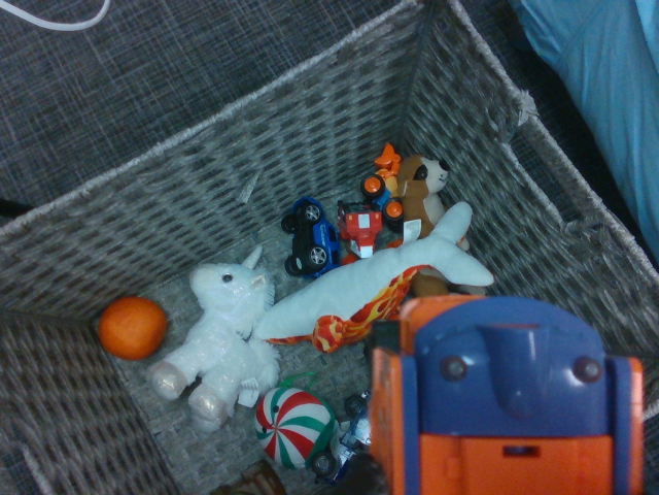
Q1. distance the surface at (99, 86) and the surface at (284, 33)
I need it in cm. Answer in a sentence.
A1. The Euclidean distance from the surface at (99, 86) to the surface at (284, 33) measures 22.2 cm.

Q2. Does the orange round fruit-like toy lie beyond 100 cm of the camera? (Y/N)
A2. N

